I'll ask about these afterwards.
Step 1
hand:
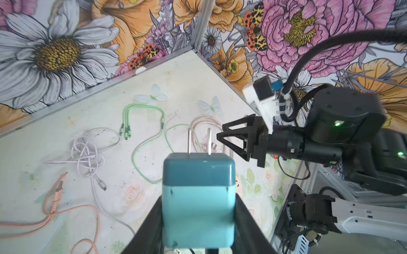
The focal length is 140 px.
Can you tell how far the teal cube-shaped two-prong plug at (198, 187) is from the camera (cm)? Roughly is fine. 8 cm.
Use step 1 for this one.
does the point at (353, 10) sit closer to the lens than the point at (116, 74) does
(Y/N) Y.
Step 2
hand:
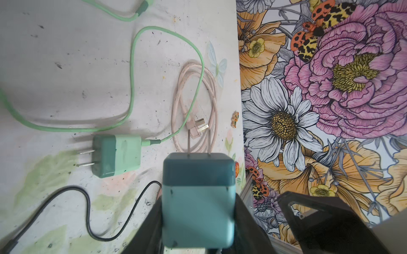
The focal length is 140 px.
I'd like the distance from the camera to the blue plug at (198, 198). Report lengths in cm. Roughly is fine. 8 cm.
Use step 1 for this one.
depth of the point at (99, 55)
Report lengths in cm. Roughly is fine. 45 cm.
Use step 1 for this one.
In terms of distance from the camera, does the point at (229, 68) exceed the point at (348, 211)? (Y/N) Y.
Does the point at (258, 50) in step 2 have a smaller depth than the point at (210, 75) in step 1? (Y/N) Y.
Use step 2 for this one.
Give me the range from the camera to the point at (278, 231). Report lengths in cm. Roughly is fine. 63 cm.
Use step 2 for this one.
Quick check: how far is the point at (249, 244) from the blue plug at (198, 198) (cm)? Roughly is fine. 3 cm.
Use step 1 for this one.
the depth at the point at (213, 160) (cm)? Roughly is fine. 8 cm.
